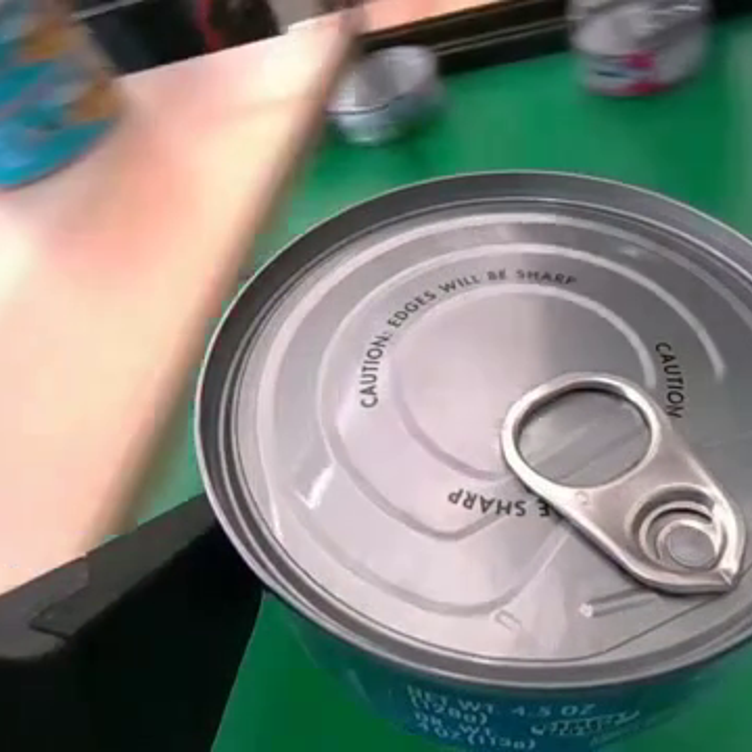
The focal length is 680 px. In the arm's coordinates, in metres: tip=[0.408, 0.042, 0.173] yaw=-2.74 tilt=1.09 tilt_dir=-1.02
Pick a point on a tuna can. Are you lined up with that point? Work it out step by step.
Tuna can: at (529, 452)
Where the gripper would land if lowered vertically: (523, 500)
Gap right in the picture ≈ 0.007 m
Gap up in the picture ≈ -0.012 m, after correcting for the viewing angle (in raw pixels, the point is above the landing spot)
Picture right, in the arm's axes = (cos(yaw), sin(yaw)) = (cos(-2.74), sin(-2.74)) = (-0.920, -0.391)
Picture up, in the arm's axes = (-sin(yaw), cos(yaw)) = (0.391, -0.920)
Move = gap right · picture right + gap up · picture up = 0.007 · (-0.920, -0.391) + (-0.012) · (0.391, -0.920) = (-0.011, 0.008) m
Target = tip + move = (0.408, 0.042) + (-0.011, 0.008) = (0.397, 0.050) m
Length of the move = √((-0.011)² + 0.008²) = 0.014 m
Lined up (within 0.02 m)? 0.014 < 0.02, so yes
